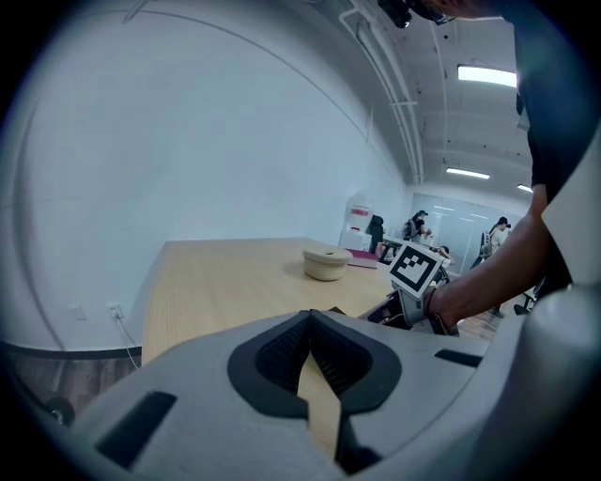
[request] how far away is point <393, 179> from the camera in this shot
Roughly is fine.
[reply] 285 centimeters
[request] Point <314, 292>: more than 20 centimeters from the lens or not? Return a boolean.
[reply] true
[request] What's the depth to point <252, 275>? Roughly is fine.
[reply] 44 centimeters
